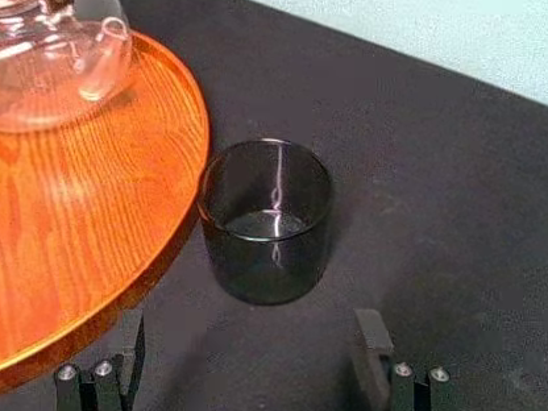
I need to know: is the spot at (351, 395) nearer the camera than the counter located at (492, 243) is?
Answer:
yes
